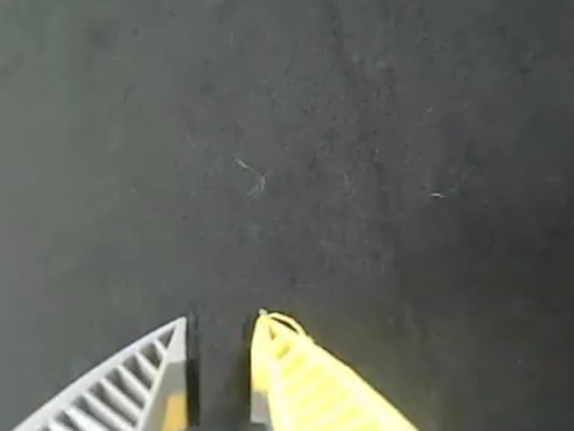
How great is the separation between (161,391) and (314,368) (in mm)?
26

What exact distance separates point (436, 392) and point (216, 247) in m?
0.076

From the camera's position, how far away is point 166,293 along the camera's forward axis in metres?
0.208

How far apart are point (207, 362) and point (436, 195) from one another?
3.10 inches

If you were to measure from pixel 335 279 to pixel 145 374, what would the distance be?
0.076 metres

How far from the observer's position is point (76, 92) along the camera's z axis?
252 millimetres

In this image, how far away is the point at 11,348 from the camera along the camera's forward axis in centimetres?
24.3

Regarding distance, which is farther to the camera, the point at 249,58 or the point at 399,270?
the point at 249,58

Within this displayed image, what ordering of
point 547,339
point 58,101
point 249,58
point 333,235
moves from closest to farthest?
point 547,339
point 333,235
point 249,58
point 58,101

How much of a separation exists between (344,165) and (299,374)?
0.080 metres

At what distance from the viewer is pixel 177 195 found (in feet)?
0.702

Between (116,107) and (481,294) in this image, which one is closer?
(481,294)

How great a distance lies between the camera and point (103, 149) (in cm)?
23.7

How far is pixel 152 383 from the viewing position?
4.26 inches

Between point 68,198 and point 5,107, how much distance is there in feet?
0.204

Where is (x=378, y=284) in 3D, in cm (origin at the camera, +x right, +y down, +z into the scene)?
(2.3, 1.7, 17.2)

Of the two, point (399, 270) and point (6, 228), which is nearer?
point (399, 270)

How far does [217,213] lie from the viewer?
0.668 ft

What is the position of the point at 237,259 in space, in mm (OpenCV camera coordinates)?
(-14, 13, 196)

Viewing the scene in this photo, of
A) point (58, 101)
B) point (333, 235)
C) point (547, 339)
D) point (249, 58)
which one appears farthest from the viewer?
point (58, 101)

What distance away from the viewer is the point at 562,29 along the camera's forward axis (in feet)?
0.531

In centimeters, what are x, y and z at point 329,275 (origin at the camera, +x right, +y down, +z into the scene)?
(1.1, 1.6, 17.9)

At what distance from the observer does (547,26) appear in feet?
0.537
